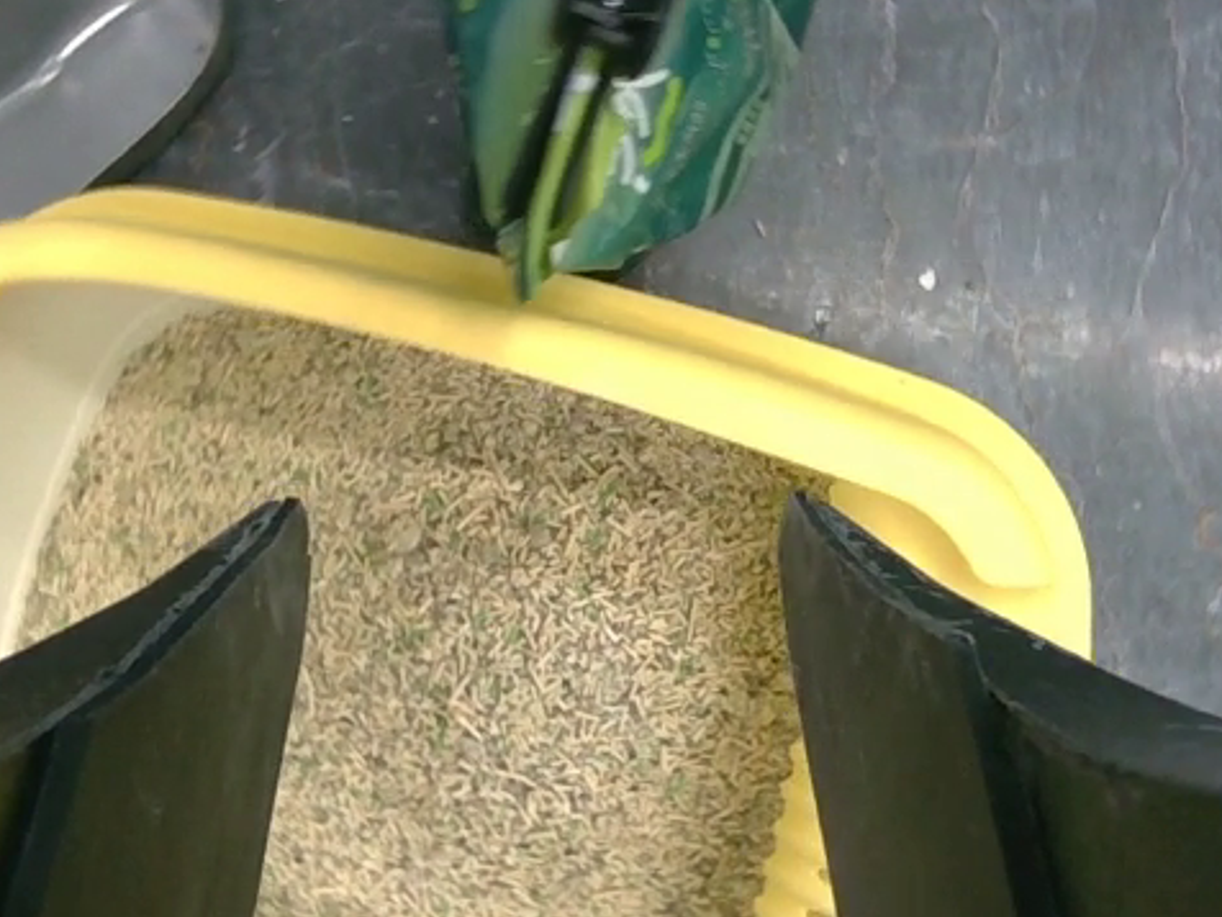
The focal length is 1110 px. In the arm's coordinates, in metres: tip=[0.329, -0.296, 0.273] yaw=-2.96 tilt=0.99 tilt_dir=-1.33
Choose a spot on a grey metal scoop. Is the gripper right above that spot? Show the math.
Grey metal scoop: at (83, 73)
Going straight down, the gripper lands at: (613, 511)
Offset right in the picture ≈ -0.204 m
Offset up in the picture ≈ 0.168 m
Picture right, in the arm's axes = (cos(yaw), sin(yaw)) = (cos(-2.96), sin(-2.96)) = (-0.984, -0.181)
Picture up, in the arm's axes = (-sin(yaw), cos(yaw)) = (0.181, -0.984)
Move = offset right × picture right + offset up × picture up = -0.204 × (-0.984, -0.181) + 0.168 × (0.181, -0.984) = (0.231, -0.128) m
Goal = tip + move = (0.329, -0.296) + (0.231, -0.128) = (0.560, -0.424) m
Distance to move = √(0.231² + (-0.128)²) = 0.264 m
Lined up (within 0.02 m)? 0.264 ≥ 0.02, so no
